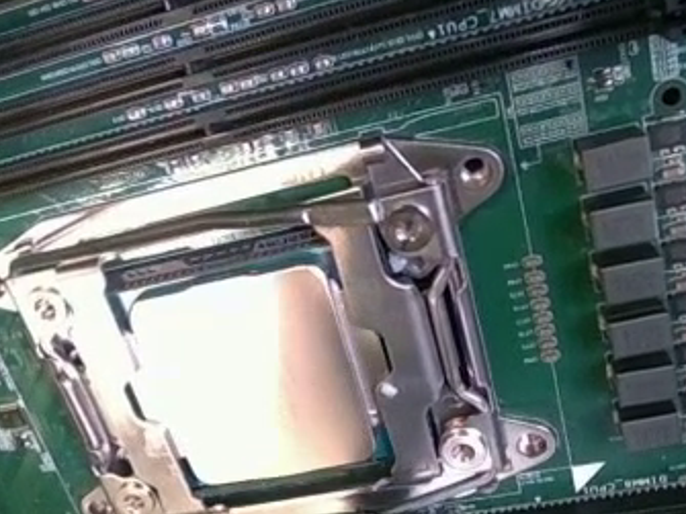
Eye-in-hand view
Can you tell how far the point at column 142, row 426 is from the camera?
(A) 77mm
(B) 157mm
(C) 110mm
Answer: B
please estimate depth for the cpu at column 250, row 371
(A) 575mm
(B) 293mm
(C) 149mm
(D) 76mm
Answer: C
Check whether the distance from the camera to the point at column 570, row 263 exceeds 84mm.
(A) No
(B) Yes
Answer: B
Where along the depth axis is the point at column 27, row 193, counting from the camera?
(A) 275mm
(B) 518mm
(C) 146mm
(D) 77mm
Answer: C
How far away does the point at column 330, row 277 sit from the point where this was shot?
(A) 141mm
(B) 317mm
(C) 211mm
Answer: A
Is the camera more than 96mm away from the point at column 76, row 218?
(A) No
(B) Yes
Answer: B
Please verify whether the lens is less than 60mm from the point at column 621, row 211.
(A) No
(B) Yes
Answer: A
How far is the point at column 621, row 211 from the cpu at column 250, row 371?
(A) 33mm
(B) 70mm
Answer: B
